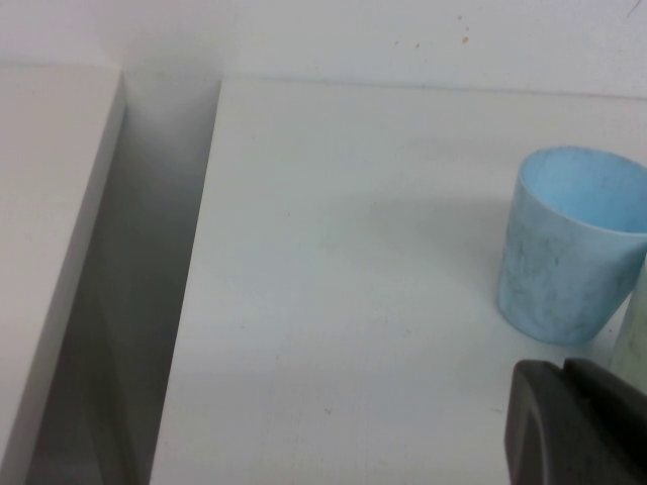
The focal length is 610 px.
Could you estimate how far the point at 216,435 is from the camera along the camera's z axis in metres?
0.287

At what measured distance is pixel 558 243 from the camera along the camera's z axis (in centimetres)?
30.2

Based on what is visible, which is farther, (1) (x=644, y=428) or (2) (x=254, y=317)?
(2) (x=254, y=317)

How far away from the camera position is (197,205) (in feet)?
2.220

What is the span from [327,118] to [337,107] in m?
0.024

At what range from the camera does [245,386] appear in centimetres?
31.0

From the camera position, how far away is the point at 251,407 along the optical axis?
0.985 ft

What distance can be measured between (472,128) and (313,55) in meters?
0.162

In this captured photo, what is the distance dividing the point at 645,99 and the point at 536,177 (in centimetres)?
37.0

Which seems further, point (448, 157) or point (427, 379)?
point (448, 157)

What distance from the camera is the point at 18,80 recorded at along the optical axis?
54.2 cm

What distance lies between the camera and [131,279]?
0.744 meters

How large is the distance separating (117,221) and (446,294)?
0.440 m

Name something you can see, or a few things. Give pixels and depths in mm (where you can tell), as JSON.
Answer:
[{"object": "green cup", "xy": [636, 345]}, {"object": "light blue cup", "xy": [566, 254], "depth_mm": 302}]

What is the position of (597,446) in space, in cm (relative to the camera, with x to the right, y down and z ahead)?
(3.7, 2.6, 8.1)

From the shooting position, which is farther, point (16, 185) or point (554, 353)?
point (16, 185)

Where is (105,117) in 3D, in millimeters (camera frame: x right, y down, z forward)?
(-176, -110, 506)

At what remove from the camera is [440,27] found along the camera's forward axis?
562 mm
